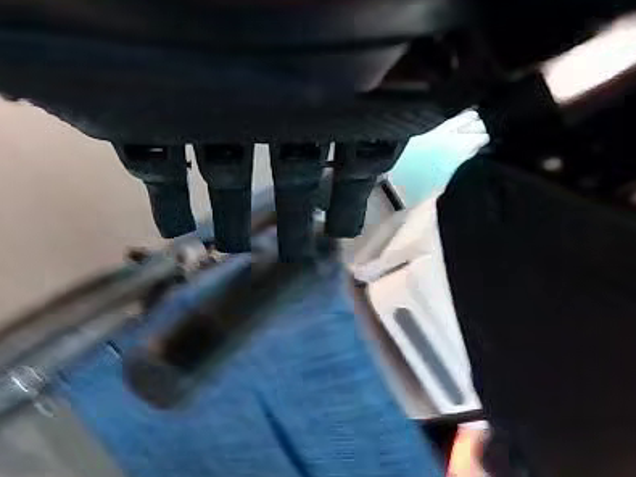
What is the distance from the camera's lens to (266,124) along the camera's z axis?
6.8cm

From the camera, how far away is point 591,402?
5.8 centimetres

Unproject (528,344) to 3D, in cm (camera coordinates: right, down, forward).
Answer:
(2.7, 1.4, 6.3)

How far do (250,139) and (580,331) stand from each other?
5.1 cm

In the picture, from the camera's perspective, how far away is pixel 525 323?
0.204ft

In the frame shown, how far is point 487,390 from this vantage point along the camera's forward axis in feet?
0.243

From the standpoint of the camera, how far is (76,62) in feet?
0.165

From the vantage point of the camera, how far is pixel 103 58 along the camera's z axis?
50mm

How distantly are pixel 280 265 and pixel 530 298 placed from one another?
0.151 metres

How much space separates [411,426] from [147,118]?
0.274 m

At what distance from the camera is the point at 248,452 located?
0.357 m

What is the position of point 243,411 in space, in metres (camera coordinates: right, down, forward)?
(-0.056, 0.129, 0.348)

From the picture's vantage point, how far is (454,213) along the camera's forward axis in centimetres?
7.1

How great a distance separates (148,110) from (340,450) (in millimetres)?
303

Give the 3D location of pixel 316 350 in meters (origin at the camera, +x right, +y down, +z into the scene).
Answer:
(-0.001, 0.071, 0.306)

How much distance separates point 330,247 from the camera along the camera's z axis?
0.275 m

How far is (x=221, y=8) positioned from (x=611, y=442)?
63 millimetres

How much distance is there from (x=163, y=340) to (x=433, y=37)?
15.2 centimetres
